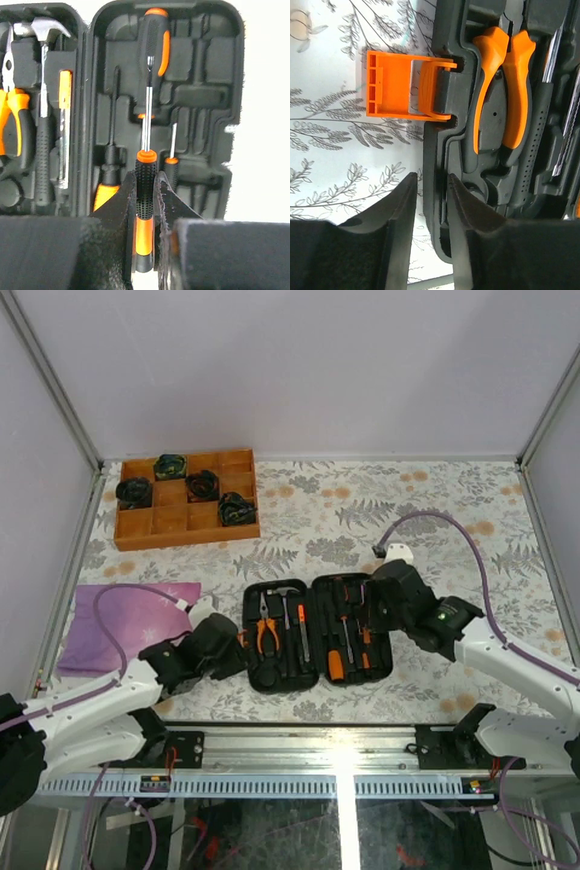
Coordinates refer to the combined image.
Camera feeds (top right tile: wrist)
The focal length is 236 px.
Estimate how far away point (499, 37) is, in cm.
13.0
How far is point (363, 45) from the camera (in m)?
0.130
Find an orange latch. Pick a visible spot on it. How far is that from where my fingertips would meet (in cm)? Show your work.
Where the fingertips would meet: pixel (430, 177), depth ≈ 14.9 cm
Orange latch: pixel (398, 84), depth ≈ 13.7 cm
Forward = object depth - fingertip depth = 13.7 - 14.9 = -1.2 cm
Right of the fingertips ≈ -1.8 cm
Down from the fingertips ≈ -5.5 cm
Total distance = √(forward² + right² + down²) = √((-1.2)² + (-1.8)² + (-5.5)²) = 5.9 cm
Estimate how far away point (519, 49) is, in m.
0.139
